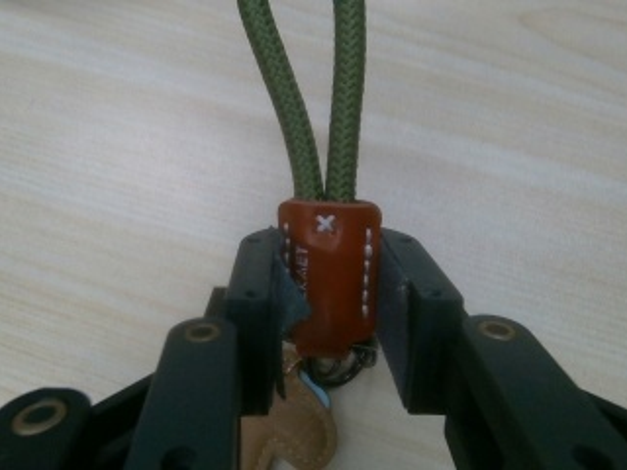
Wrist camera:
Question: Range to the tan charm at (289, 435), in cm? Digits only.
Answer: 10.5

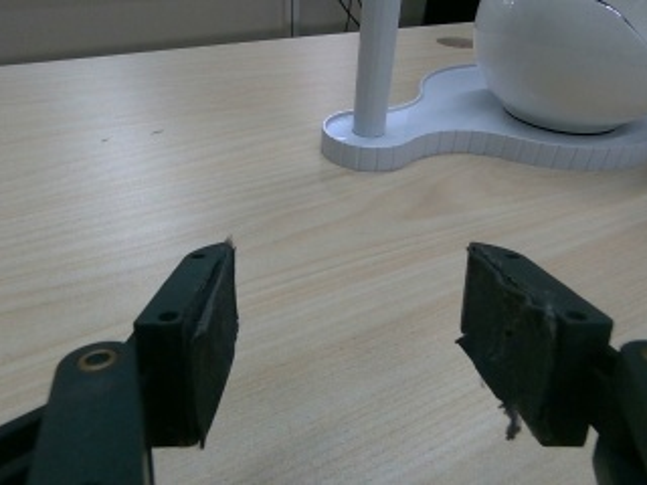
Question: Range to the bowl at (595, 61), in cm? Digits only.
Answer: 22.9

